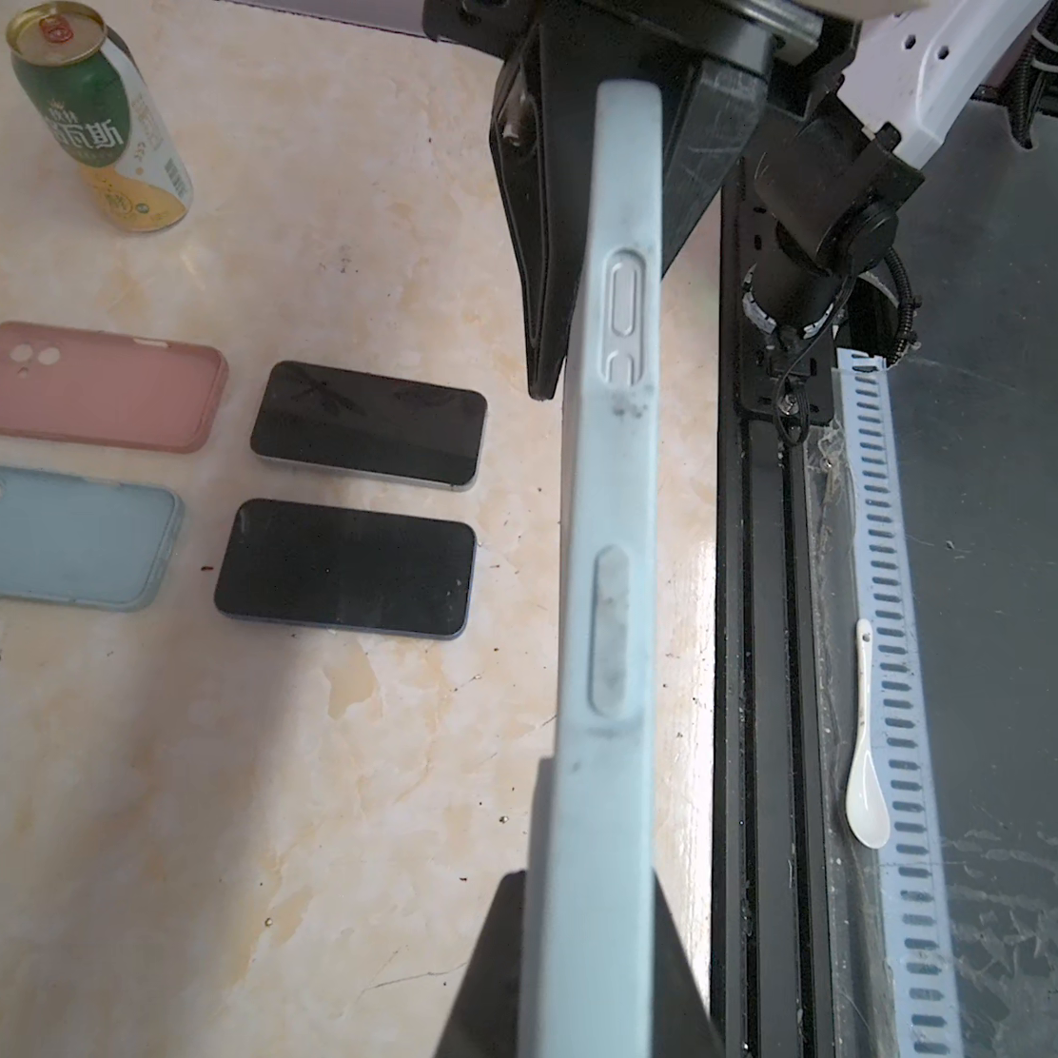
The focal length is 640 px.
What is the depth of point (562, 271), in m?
0.16
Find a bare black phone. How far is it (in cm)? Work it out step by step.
Location: (340, 418)
Opposite edges: (260, 406), (480, 442)
Size in the image = √((480 − 260)² + (442 − 406)²) = 223 px
Physical size ≈ 14.6 cm
Distance from the camera = focal length × physical size ÷ size in the image = 640 × 14.6 ÷ 223 = 41.9 cm
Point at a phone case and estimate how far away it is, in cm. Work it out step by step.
Location: (9, 533)
Opposite edges: (22, 597), (40, 471)
Size in the image = √((40 − 22)² + (597 − 471)²) = 127 px
Physical size ≈ 7.6 cm
Distance from the camera = focal length × physical size ÷ size in the image = 640 × 7.6 ÷ 127 = 38.3 cm
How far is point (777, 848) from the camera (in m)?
0.36
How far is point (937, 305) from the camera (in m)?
0.53
